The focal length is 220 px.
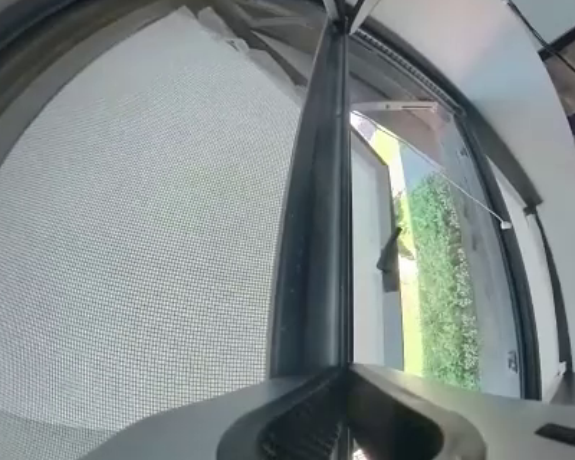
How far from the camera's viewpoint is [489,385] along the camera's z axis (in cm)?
22.8

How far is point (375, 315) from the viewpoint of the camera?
476 mm

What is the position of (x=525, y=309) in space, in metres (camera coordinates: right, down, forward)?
(0.389, 0.127, 0.208)

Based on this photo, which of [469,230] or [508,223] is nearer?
[508,223]

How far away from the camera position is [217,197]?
1.110 feet

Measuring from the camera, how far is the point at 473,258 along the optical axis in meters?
0.361

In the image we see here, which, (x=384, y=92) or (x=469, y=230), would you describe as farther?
(x=384, y=92)

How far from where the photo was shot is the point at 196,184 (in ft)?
1.064

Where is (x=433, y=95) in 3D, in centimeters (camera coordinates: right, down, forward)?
(36.3, -38.0, 45.5)

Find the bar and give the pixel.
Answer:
(314, 220)

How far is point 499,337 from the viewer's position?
9.56 inches

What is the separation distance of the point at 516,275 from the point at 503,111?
0.584 meters

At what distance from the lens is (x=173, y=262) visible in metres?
0.272

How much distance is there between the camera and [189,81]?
14.32 inches

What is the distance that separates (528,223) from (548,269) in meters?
0.264

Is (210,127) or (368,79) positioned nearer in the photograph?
(210,127)

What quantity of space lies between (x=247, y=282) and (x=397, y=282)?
0.400 metres

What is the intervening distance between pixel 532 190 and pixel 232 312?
51.03 inches
